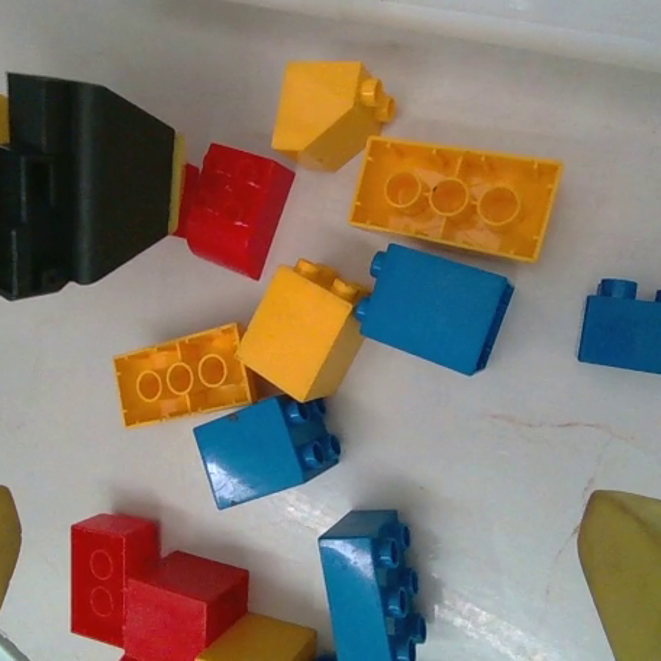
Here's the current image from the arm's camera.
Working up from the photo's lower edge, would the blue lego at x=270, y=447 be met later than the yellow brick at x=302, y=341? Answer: No
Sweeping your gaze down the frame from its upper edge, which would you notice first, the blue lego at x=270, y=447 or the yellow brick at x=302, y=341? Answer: The yellow brick
